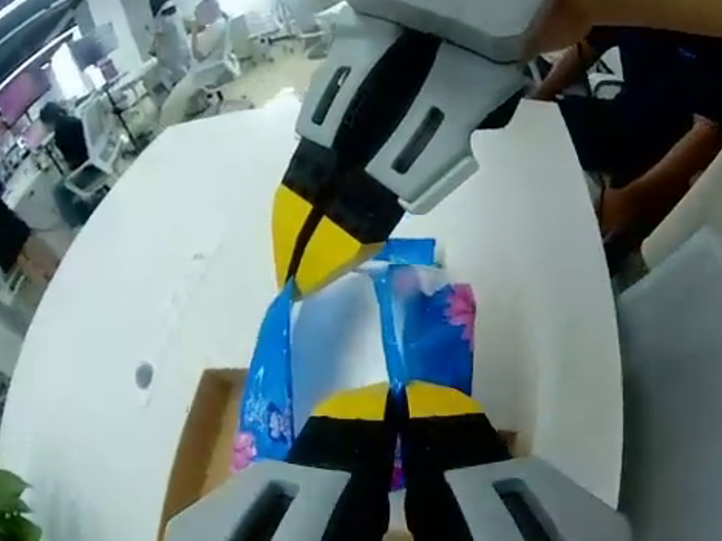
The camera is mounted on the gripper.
- How far is the blue soft pack near (356, 333) from where the picture was taken?
- 13.6 cm
- What is the depth value of point (467, 45)?
- 8.5 cm
- Find the difference in distance from the camera, point (195, 102) versus point (316, 99).
- 226.3 cm
- depth check: point (554, 144) vs point (215, 42), which is farther
- point (215, 42)
- Has point (257, 302) got more than 20 cm of space between it and the camera?
- yes
- is the camera less than 18 cm away from point (668, 251)
- no
- In three-dimensional space, how far apart are point (668, 251) and point (316, 99)?
- 38.5 cm
